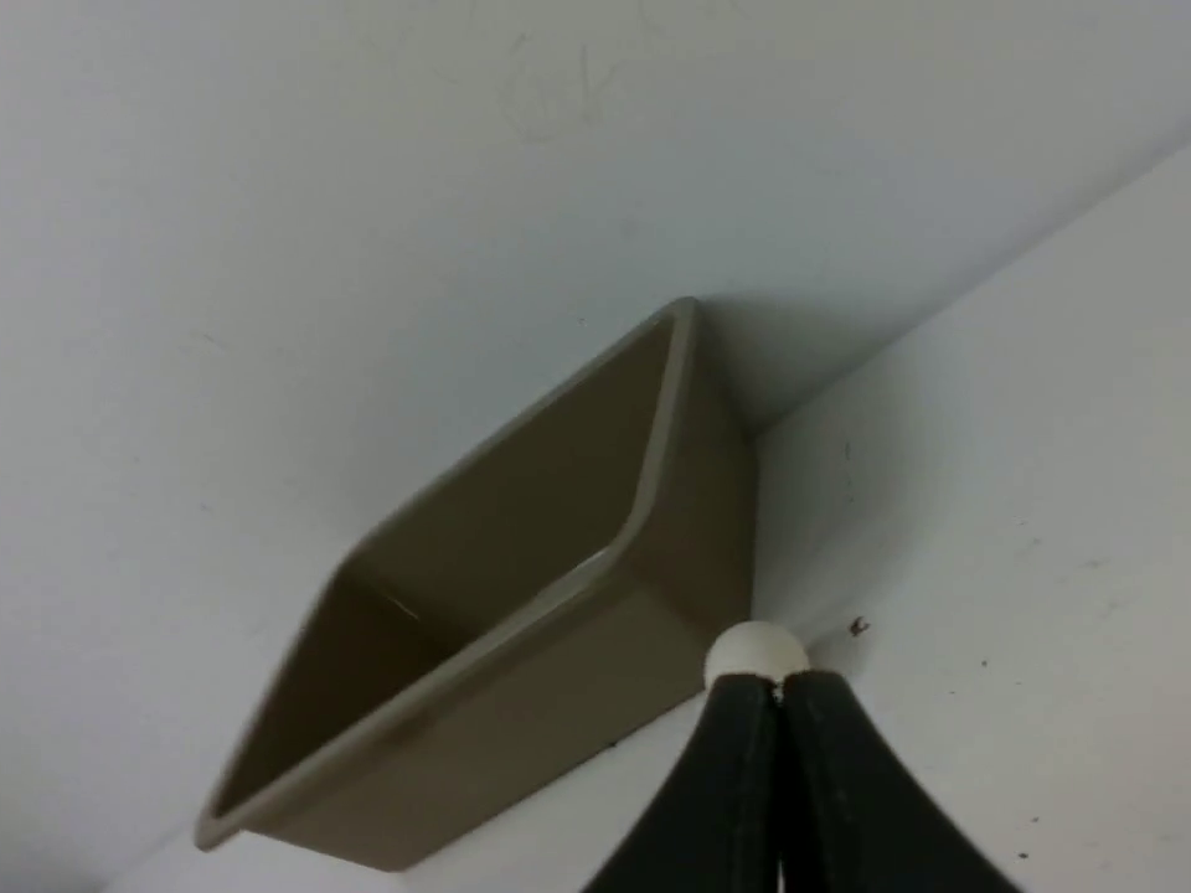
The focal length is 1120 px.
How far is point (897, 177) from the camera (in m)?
0.563
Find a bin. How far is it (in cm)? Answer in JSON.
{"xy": [520, 615], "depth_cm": 44.3}
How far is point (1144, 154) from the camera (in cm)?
55.2
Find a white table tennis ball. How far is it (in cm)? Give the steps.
Pixel: (757, 649)
Endpoints: (706, 656), (803, 648)
Size in pixels = √((803 - 706)² + (656 - 648)²) = 97 px
Actual size ≈ 3.7 cm
Depth = focal length × actual size / size in pixels = 1120 × 3.7 / 97 = 42.7 cm
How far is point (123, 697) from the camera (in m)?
0.790
